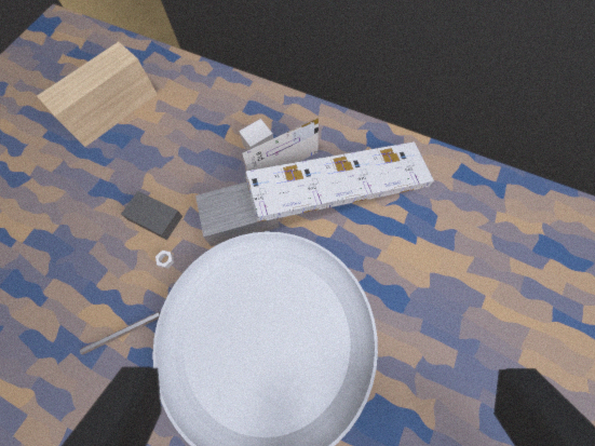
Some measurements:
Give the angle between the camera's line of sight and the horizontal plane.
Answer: 69°
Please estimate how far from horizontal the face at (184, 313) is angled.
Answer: 34°
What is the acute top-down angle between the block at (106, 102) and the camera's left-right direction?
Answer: 45°
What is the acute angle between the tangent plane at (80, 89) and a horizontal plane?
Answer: 0°
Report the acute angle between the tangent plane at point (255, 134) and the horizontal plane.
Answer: 0°
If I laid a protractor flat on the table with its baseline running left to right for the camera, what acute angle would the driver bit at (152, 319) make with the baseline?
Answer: 26°
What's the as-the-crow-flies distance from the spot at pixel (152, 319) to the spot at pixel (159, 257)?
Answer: 62 mm
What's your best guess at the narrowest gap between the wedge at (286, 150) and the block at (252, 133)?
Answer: 13 mm
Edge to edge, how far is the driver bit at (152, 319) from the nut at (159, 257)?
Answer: 44 mm
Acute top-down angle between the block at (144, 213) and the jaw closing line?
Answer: 27°
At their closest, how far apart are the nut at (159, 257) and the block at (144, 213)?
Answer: 14 mm
